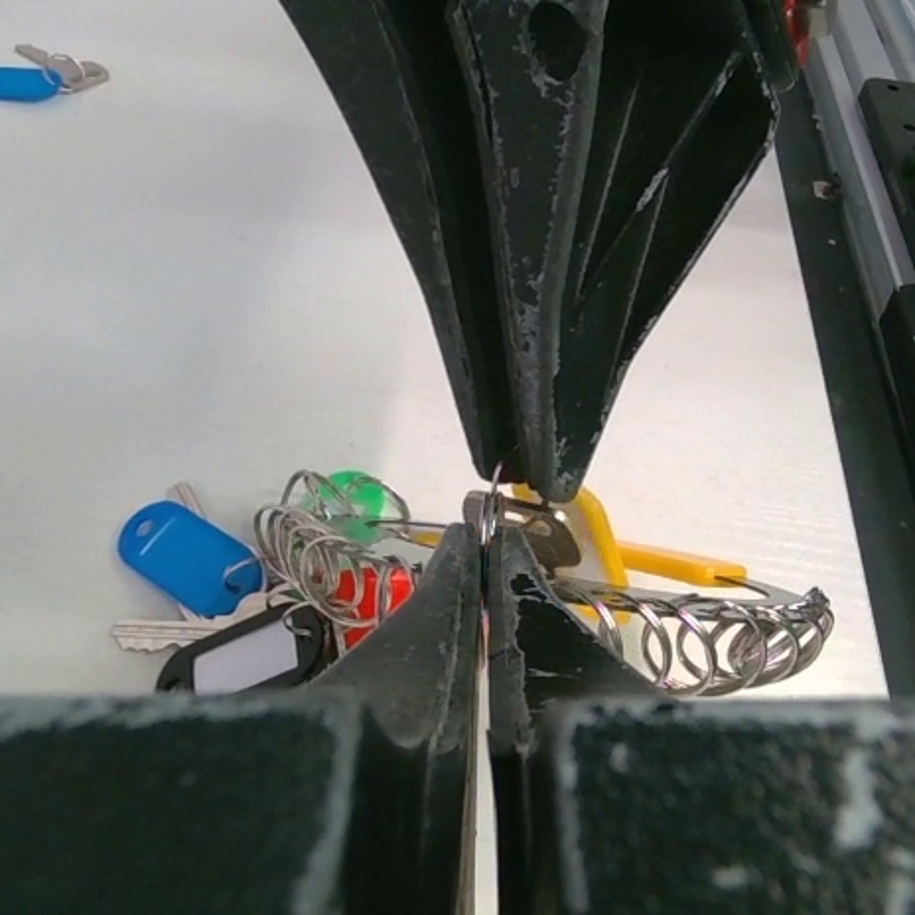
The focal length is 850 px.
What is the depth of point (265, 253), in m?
0.330
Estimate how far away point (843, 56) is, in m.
0.485
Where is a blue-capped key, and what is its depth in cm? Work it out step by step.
Pixel: (204, 568)
Endpoints: (169, 594), (212, 526)
Apparent size = √((212 − 169)² + (594 − 526)²) = 80 px
Actual size ≈ 2.1 cm
Distance = focal length × actual size ÷ apparent size = 850 × 2.1 ÷ 80 = 22.3 cm
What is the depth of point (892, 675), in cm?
25.2
